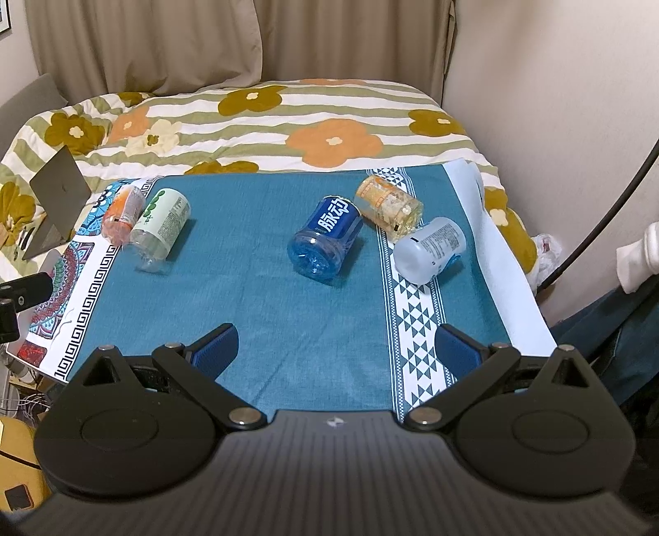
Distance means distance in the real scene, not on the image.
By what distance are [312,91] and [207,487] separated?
4.193ft

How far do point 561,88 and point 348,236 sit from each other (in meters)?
0.805

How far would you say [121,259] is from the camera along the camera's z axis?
382mm

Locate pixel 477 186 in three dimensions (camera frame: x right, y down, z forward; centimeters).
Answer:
(22.1, -10.8, 42.8)

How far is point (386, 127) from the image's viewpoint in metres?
0.963

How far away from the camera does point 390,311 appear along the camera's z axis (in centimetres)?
34.6

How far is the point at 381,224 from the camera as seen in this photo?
399 mm

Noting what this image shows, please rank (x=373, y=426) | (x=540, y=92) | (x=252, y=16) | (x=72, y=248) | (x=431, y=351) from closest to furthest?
(x=373, y=426) < (x=431, y=351) < (x=72, y=248) < (x=540, y=92) < (x=252, y=16)

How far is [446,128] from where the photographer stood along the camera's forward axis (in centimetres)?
95.0

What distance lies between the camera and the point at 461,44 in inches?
40.61

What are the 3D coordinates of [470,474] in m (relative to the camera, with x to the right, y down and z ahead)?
(0.024, 0.037, 0.039)

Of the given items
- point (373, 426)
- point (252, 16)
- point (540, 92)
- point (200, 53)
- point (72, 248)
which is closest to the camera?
point (373, 426)

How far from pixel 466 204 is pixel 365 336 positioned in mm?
273

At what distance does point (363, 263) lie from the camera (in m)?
0.389

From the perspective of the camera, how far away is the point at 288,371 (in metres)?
0.299

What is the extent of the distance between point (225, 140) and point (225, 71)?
2.016 feet

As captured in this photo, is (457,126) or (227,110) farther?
(227,110)

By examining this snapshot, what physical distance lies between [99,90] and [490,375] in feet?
6.410

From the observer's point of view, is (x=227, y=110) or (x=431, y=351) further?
(x=227, y=110)

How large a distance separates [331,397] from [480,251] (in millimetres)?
248

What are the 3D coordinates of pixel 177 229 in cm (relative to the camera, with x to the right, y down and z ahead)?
(-21.5, -3.8, 38.6)

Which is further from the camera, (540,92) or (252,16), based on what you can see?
(252,16)

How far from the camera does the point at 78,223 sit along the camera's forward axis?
0.680m
